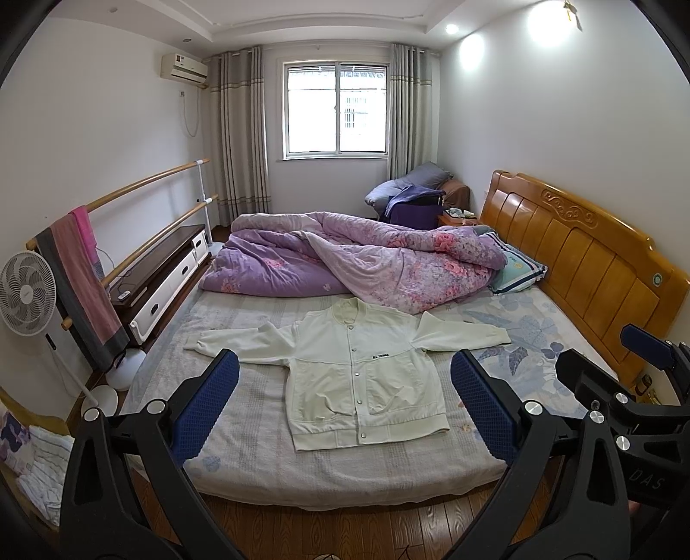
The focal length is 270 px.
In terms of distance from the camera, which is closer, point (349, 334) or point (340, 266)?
point (349, 334)

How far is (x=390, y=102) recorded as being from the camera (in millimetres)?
2819

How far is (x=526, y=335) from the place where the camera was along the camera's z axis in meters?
0.988

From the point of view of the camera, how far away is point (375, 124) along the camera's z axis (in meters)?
3.141

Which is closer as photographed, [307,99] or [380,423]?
[380,423]

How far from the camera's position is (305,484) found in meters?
0.528

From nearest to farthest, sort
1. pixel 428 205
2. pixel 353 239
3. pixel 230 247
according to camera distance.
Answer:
pixel 230 247 → pixel 353 239 → pixel 428 205

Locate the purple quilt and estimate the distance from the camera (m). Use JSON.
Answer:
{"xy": [345, 258], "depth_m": 1.299}

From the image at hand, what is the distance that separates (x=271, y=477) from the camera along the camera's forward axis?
1.751 feet

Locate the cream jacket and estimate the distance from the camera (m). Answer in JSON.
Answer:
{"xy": [362, 370], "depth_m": 0.882}

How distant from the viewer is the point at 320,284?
1266mm

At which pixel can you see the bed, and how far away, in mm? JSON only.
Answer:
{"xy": [345, 474], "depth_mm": 558}

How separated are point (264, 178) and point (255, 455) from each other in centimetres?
325.7

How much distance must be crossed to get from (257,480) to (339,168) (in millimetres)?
3403

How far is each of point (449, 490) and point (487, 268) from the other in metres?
1.080

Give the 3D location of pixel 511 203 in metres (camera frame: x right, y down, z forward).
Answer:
(1.214, -0.540, 1.615)

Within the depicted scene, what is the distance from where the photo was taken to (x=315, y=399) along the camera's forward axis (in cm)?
77.4

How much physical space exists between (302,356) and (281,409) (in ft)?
0.767

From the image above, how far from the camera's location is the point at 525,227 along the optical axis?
1.442 m

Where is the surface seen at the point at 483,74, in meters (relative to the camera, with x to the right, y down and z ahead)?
(1.331, -1.969, 1.729)
